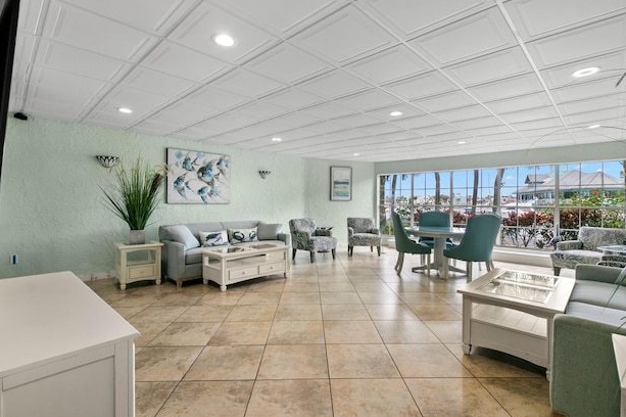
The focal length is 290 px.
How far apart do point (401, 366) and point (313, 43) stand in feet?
7.92

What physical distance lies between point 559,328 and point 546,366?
0.62 meters

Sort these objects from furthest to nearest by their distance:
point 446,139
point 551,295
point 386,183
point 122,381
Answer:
point 386,183 → point 446,139 → point 551,295 → point 122,381

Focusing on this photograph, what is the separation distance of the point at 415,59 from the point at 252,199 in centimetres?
467

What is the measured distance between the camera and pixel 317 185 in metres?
7.53

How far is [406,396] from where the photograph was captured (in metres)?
1.81

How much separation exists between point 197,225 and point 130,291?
4.93ft

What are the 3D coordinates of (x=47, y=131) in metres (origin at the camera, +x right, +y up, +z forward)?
(-3.58, 1.04, 3.95)

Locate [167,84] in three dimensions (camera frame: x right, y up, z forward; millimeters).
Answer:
(-1385, 1186, 2780)

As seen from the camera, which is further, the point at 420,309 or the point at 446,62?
the point at 420,309

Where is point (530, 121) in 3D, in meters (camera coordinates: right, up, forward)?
(2.88, 1.15, 3.79)

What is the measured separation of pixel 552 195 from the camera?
5.82 m

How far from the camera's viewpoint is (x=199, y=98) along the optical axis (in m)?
3.14

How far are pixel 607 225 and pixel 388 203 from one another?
174 inches

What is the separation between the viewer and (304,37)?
6.42 feet

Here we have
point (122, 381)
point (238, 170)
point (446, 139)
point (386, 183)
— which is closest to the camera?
point (122, 381)

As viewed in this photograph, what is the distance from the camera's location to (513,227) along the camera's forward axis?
20.8ft

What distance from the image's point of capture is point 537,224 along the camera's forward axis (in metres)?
6.02

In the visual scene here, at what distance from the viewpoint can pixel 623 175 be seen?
16.4 ft

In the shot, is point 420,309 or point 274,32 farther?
point 420,309

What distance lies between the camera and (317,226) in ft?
24.4

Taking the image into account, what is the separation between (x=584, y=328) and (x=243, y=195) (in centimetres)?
552
